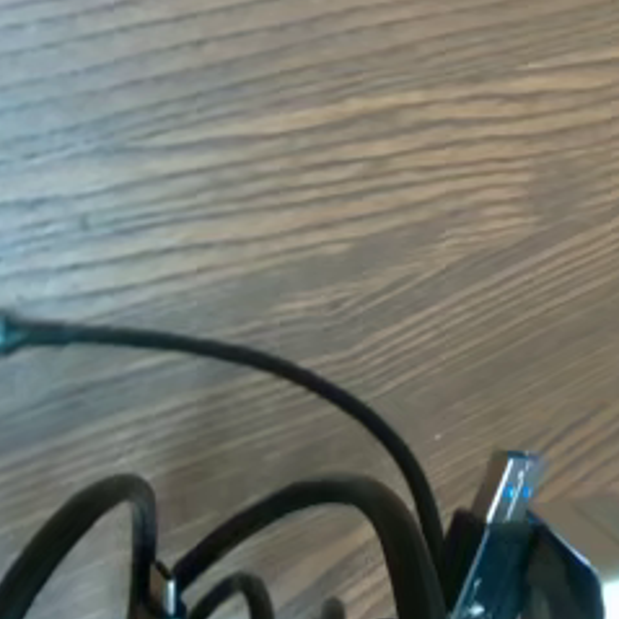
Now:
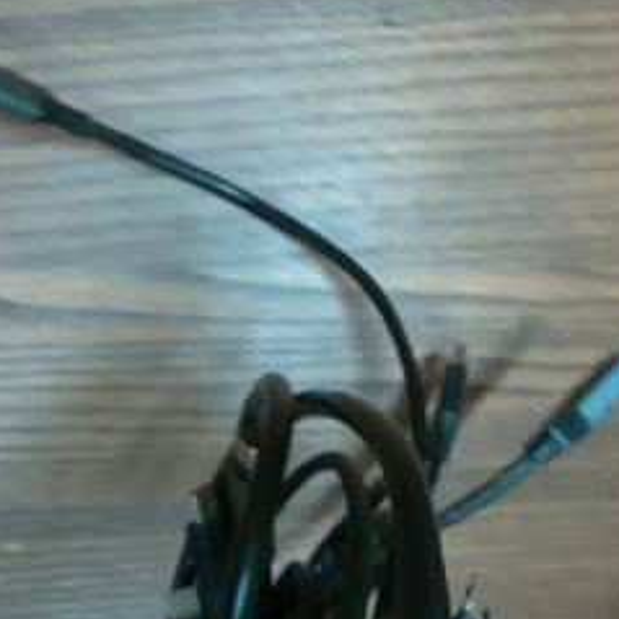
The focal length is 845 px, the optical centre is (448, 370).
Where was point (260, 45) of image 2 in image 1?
out of view
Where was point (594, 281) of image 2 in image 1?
[146, 157]
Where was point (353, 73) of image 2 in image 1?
out of view
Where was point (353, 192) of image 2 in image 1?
out of view
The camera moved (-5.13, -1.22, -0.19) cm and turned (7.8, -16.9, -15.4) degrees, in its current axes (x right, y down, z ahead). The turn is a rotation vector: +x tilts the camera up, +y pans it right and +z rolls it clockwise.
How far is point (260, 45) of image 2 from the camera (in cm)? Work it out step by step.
Match in image 1: out of view, so can't triangulate
Depth ≈ 27.0 cm
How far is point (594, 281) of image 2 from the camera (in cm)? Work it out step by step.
Match in image 1: (146, 157)
Lens distortion: small
With the camera's turn undone = (146, 157) rotated by (-7.8, 16.9, 15.4) degrees = (456, 248)
Shift in x = 456 − 594 = -138 px
Pixels from centre = 456 − 448 = 8 px
Depth = (focal length × move right − pixels from centre × move ahead) / shift = (845 × (-5.13) − 8 × (-0.19)) / (-138) = (-4334.85 − (-1.52)) / (-138) = -4333.33 / (-138) = 31.4 cm
